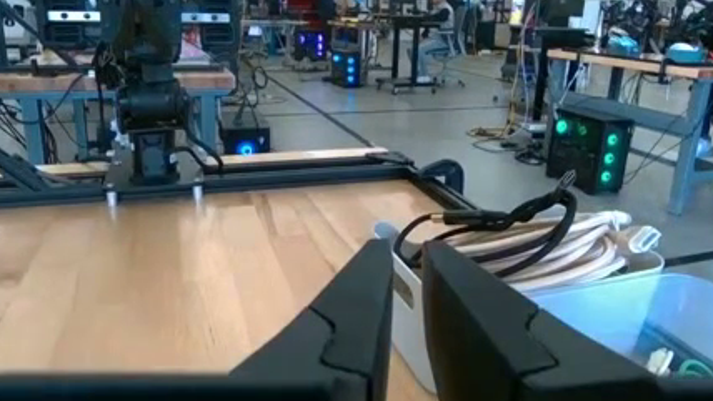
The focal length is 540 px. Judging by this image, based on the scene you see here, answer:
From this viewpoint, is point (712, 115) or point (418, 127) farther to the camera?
point (418, 127)

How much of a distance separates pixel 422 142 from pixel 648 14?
1.800 meters

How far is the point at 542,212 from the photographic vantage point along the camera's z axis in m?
0.435

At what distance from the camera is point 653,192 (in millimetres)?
3609

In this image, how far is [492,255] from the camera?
1.179 feet

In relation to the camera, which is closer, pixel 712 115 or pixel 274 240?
pixel 274 240

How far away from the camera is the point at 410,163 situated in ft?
2.779

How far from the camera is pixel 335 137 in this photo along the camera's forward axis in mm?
4101

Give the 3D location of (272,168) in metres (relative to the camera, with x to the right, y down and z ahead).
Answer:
(-0.128, -0.049, 0.827)

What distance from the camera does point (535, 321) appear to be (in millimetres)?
72

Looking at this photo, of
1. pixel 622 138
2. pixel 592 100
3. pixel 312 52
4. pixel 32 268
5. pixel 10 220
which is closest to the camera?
pixel 32 268

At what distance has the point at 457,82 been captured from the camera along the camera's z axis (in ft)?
20.240

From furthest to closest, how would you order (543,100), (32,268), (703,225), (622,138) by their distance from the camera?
(543,100), (622,138), (703,225), (32,268)

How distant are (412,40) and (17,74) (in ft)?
14.725

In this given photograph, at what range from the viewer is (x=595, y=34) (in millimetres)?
3919

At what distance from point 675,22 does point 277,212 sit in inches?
147.18

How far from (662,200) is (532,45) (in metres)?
1.703

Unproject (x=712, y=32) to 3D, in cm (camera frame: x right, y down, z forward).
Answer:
(224.2, -106.0, 332.1)

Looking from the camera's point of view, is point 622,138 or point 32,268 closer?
point 32,268

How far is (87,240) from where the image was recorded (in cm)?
59.3

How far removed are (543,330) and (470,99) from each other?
5.920 meters

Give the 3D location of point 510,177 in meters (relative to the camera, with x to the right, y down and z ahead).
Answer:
(1.075, -0.166, 3.767)

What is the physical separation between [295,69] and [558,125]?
3324 mm
